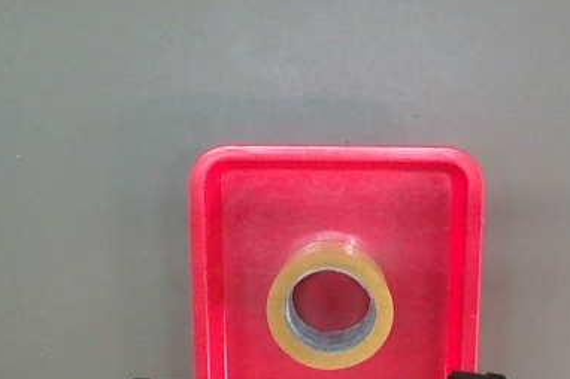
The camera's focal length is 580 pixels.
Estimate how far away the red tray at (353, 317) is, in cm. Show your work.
Physical span ≈ 26.2 cm
Edges: (194, 317), (476, 317)
Apparent span = 476 - 194 = 282 px
Distance from the camera = focal length × physical span / apparent span = 580 × 26.2 / 282 = 53.9 cm
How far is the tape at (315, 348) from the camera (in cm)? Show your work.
Physical span ≈ 11.1 cm
Edges: (267, 305), (393, 305)
Apparent span = 393 - 267 = 126 px
Distance from the camera = focal length × physical span / apparent span = 580 × 11.1 / 126 = 51.1 cm
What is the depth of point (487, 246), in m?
0.559
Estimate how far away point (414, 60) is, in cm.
53.5
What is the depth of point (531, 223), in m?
0.556
